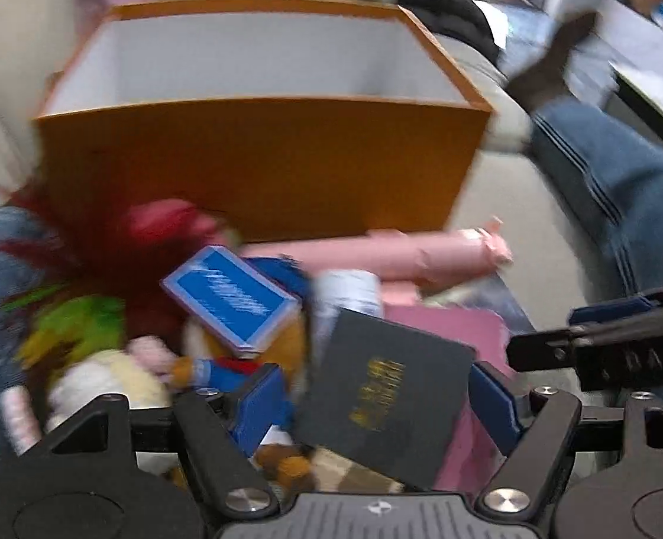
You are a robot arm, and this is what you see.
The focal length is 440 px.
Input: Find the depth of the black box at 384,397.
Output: Maybe 20 centimetres.
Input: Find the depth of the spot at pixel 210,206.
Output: Maybe 27 centimetres.
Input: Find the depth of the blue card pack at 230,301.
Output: Maybe 21 centimetres.
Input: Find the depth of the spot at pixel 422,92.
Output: Maybe 36 centimetres.
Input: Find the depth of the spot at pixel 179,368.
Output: Maybe 20 centimetres.
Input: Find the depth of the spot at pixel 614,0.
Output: Maybe 197 centimetres.
